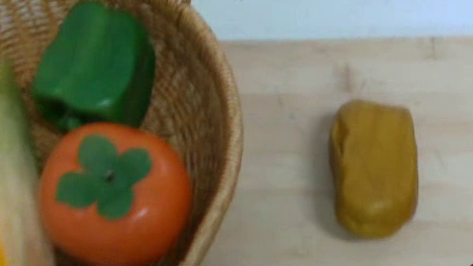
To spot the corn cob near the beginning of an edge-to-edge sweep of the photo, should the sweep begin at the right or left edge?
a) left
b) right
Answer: a
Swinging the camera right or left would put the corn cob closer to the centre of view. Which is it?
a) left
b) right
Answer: a
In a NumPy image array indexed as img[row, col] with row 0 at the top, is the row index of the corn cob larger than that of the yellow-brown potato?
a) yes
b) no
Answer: a
